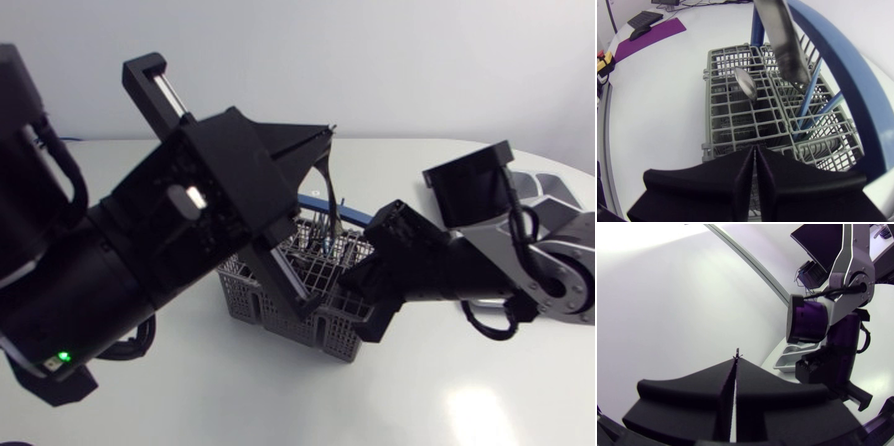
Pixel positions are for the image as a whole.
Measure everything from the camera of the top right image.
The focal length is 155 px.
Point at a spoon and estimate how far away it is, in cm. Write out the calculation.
Location: (744, 83)
Edge pixels: (735, 67), (755, 97)
Apparent size = sqrt((755 - 735)**2 + (97 - 67)**2) = 36 px
Actual size ~ 3.3 cm
Depth = focal length * actual size / apparent size = 155 * 3.3 / 36 = 14.2 cm
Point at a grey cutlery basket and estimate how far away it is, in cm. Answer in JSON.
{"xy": [709, 96], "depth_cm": 14.5}
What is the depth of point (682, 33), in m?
0.50
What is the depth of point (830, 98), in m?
0.16
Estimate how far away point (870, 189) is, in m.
0.20
